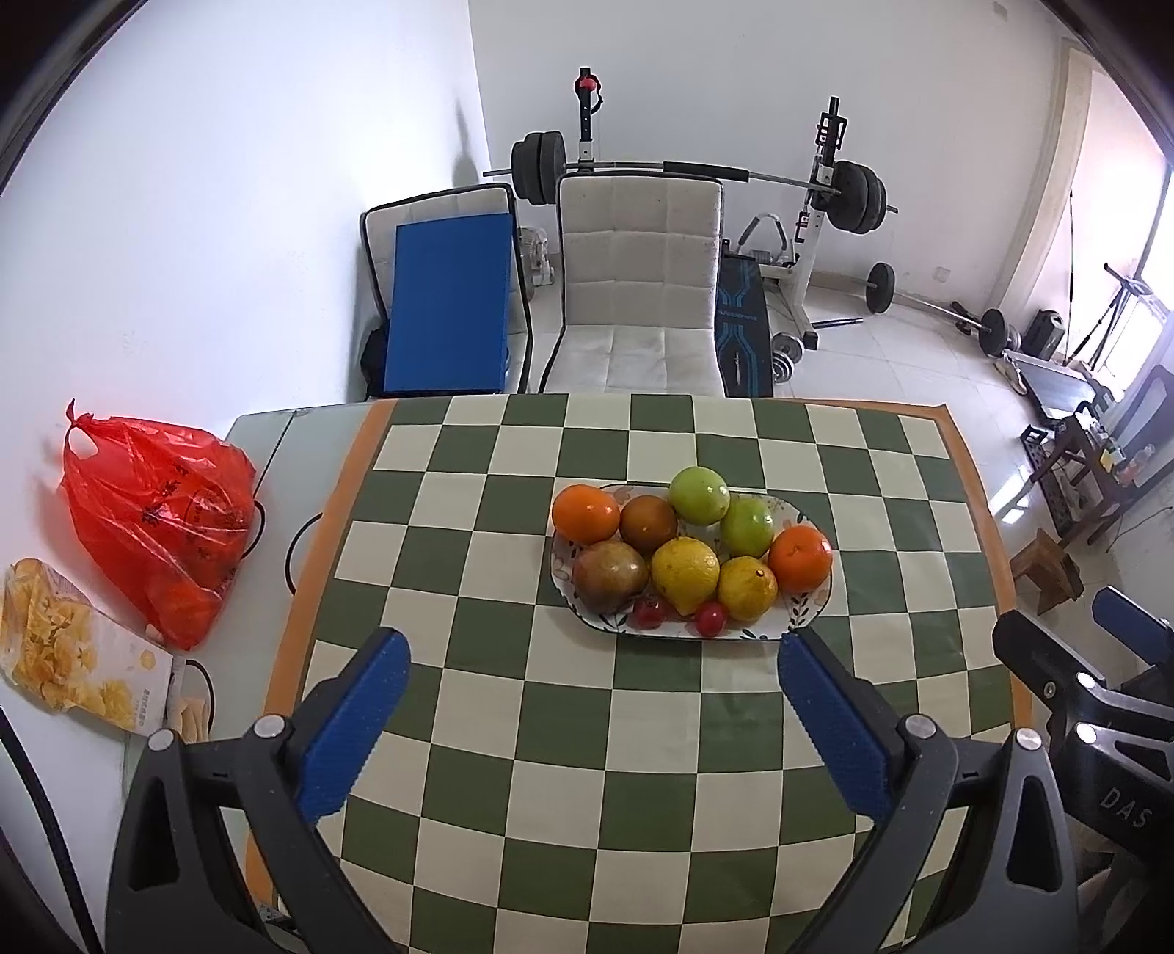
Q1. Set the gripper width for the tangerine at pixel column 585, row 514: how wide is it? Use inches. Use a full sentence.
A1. The tangerine at pixel column 585, row 514 is roughly 2.4 in across.

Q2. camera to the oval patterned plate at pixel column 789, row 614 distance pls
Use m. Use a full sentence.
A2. The depth of the oval patterned plate at pixel column 789, row 614 is 0.385 m.

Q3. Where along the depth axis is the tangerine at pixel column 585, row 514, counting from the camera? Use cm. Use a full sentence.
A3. The distance between the lens and the tangerine at pixel column 585, row 514 is 39.3 cm.

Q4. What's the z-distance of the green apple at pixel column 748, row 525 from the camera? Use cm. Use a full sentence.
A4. Along the camera's viewing axis, the green apple at pixel column 748, row 525 is 39.6 cm out.

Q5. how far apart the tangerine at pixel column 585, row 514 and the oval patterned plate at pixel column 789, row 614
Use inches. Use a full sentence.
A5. A straight line from the tangerine at pixel column 585, row 514 to the oval patterned plate at pixel column 789, row 614 would be 8.4 in long.

